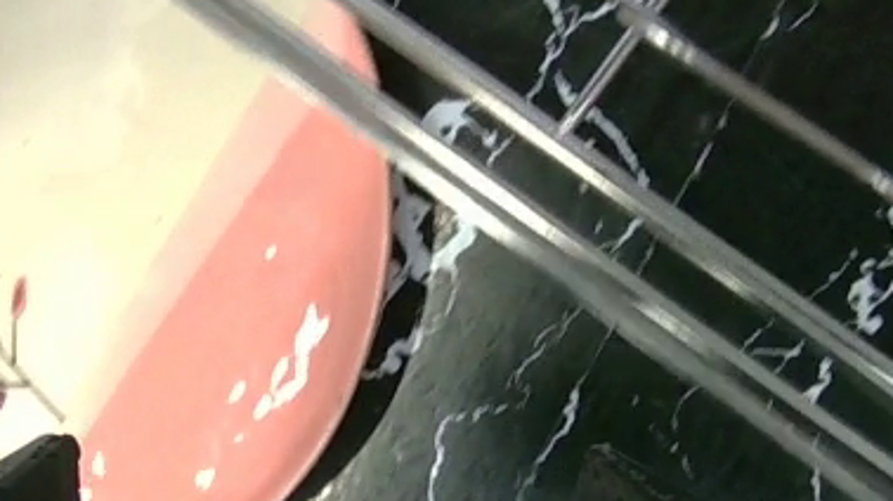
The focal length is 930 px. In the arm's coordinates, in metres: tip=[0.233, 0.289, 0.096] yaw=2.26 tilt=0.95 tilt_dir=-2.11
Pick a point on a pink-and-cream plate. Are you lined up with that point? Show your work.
Pink-and-cream plate: at (74, 220)
Where the gripper would land if lowered straight down: (470, 427)
Error right in the image ≈ -0.111 m
Error up in the image ≈ 0.055 m
Image right, in the arm's axes = (cos(yaw), sin(yaw)) = (cos(2.26), sin(2.26)) = (-0.636, 0.772)
Image up, in the arm's axes = (-sin(yaw), cos(yaw)) = (-0.772, -0.636)
Move = error right × image right + error up × image up = -0.111 × (-0.636, 0.772) + 0.055 × (-0.772, -0.636) = (0.028, -0.121) m
Target = tip + move = (0.233, 0.289) + (0.028, -0.121) = (0.261, 0.168) m
Length of the move = √(0.028² + (-0.121)²) = 0.124 m
Lined up (within 0.02 m)? 0.124 ≥ 0.02, so no
